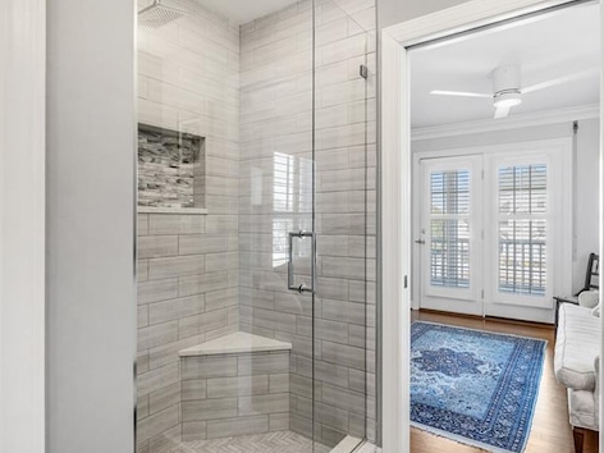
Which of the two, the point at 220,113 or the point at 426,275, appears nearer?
the point at 220,113

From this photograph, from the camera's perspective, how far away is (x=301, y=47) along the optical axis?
2.04m

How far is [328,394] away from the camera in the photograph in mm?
1987

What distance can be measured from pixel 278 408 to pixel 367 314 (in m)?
0.74

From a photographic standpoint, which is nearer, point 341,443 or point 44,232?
point 44,232

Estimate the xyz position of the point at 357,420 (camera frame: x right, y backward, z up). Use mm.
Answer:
(295, -1906, -999)

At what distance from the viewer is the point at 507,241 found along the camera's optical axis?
4.62 m

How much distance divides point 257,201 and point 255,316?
678 millimetres

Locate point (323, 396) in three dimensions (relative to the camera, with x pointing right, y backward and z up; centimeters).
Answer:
(12, -200, -91)

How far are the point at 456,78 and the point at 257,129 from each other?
216 centimetres

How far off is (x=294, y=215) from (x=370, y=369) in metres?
0.91

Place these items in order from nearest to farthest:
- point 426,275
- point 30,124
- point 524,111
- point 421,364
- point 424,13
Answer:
point 30,124 → point 424,13 → point 421,364 → point 524,111 → point 426,275

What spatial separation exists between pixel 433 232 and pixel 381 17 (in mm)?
3884

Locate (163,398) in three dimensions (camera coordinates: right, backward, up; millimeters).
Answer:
(-672, -1893, -844)

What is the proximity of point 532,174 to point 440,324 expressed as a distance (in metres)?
2.21

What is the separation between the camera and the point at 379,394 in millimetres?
1842

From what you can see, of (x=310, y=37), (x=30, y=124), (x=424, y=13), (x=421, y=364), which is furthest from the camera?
(x=421, y=364)

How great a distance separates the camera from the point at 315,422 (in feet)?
6.53

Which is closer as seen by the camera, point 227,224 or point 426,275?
point 227,224

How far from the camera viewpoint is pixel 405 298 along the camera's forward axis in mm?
1822

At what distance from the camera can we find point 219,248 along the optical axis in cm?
220

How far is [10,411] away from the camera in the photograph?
68 cm

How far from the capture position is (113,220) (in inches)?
32.6
